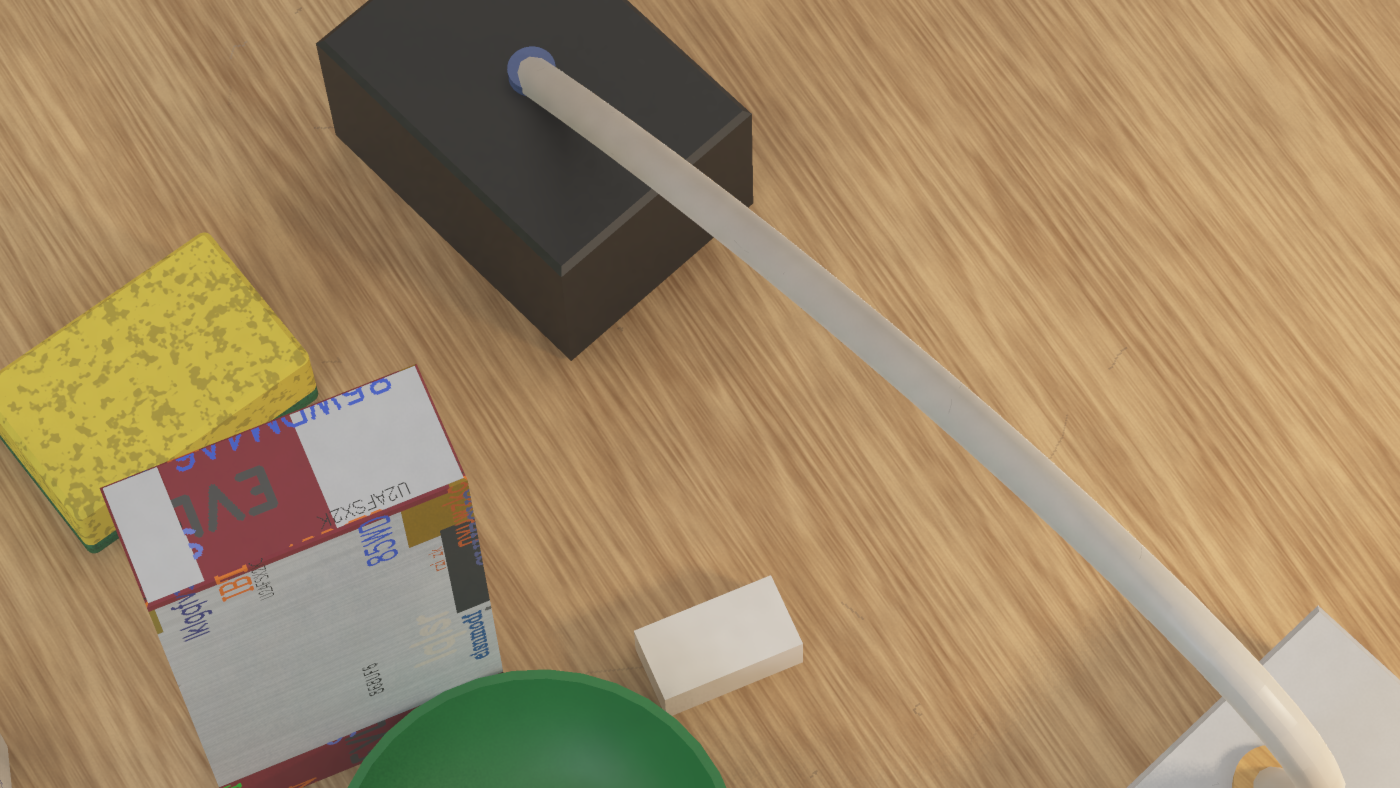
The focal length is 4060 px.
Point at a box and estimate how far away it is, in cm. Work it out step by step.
Position in the image: (312, 580)
Edge pixels: (165, 651), (476, 528)
Size in pixels = sqrt((476 - 165)**2 + (651 - 528)**2) = 334 px
True size ~ 9.2 cm
Depth = focal length * true size / size in pixels = 4060 * 9.2 / 334 = 111.8 cm
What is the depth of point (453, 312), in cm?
131.1
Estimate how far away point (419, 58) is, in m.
1.273
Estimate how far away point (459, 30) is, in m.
1.277
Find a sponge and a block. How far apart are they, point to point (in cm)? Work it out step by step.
Sponge: at (149, 382), depth ~ 126.8 cm
Block: at (718, 646), depth ~ 124.5 cm
Offset in the image plane ~ 19.5 cm
Depth offset = 126.8 - 124.5 = 2.3 cm
Distance = sqrt(offset in the image plane**2 + depth offset**2) = sqrt(19.5**2 + 2.3**2) = 19.6 cm
